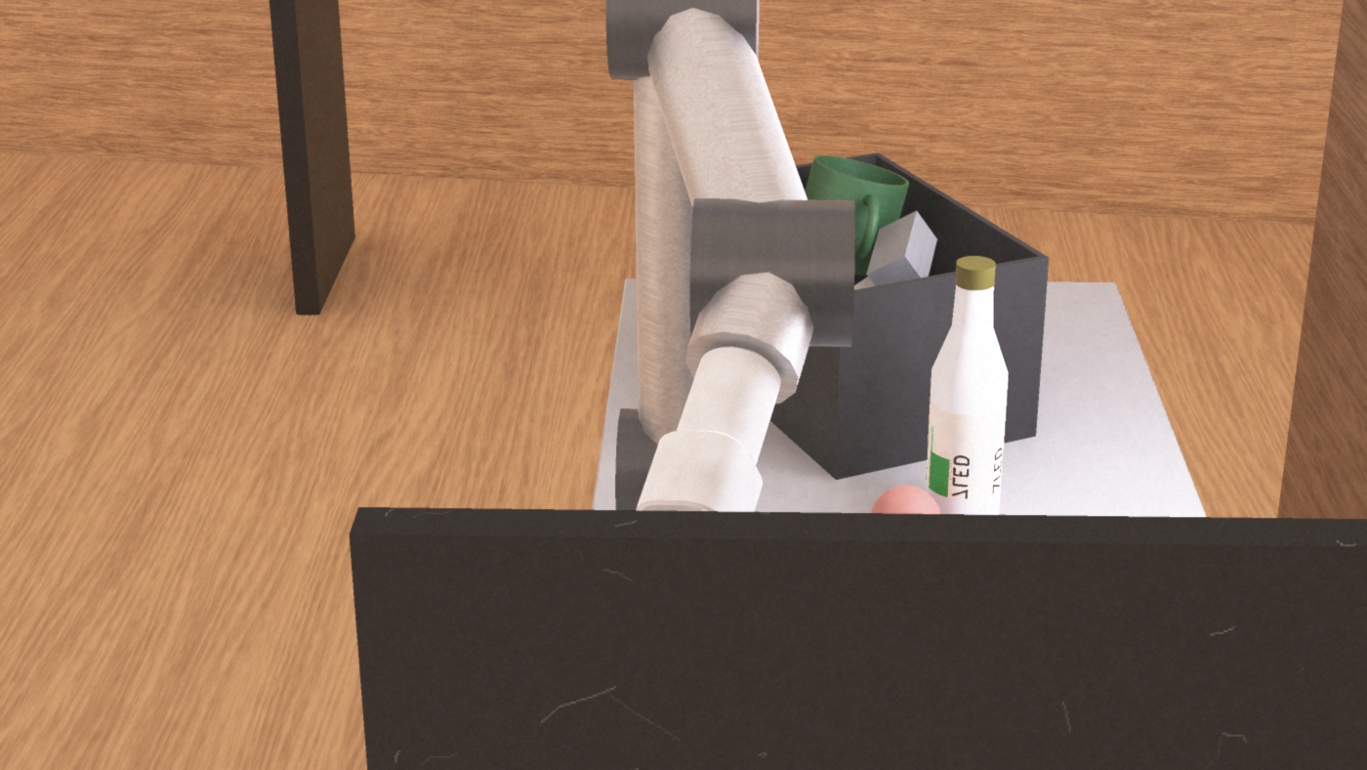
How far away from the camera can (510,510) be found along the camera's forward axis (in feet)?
2.552

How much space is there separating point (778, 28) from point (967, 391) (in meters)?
3.152

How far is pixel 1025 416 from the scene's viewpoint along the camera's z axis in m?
1.917

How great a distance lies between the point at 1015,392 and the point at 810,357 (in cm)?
18.9

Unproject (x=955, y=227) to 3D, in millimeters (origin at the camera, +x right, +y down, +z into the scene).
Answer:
(247, -143, 1984)

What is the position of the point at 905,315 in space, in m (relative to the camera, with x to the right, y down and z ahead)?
(0.185, -0.058, 1.820)

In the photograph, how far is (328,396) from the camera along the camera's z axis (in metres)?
3.973

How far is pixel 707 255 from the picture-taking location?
1.177 metres

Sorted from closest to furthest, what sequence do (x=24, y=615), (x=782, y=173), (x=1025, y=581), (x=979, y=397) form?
1. (x=1025, y=581)
2. (x=782, y=173)
3. (x=979, y=397)
4. (x=24, y=615)

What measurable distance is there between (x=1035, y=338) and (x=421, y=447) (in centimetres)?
204.9

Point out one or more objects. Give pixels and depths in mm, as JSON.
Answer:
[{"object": "block", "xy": [902, 251], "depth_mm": 1883}]

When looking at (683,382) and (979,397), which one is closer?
(683,382)

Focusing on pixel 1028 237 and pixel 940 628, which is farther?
pixel 1028 237

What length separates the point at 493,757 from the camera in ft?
2.627

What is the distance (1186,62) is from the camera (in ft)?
15.202

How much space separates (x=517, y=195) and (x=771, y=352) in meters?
3.814

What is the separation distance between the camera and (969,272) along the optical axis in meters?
1.674

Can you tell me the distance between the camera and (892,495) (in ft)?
5.630
